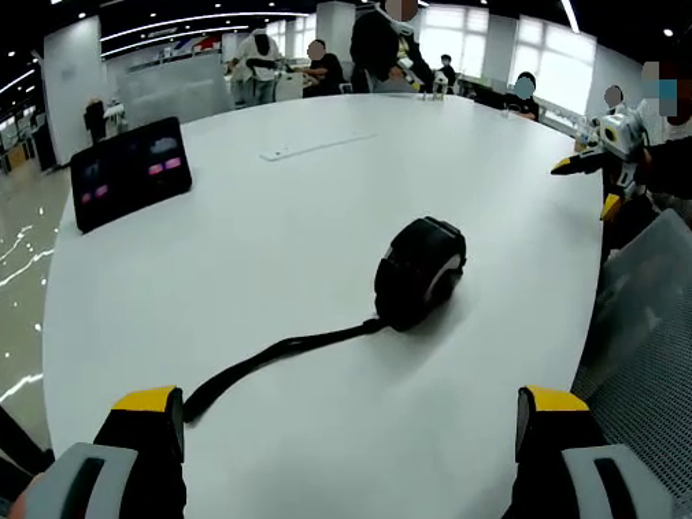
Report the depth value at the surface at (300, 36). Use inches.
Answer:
210.3
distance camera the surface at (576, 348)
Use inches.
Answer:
8.9
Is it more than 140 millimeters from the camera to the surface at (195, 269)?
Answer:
yes
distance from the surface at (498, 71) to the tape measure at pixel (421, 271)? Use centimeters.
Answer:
595.8
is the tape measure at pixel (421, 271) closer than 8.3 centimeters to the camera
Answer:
no
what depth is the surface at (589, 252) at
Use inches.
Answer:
13.9
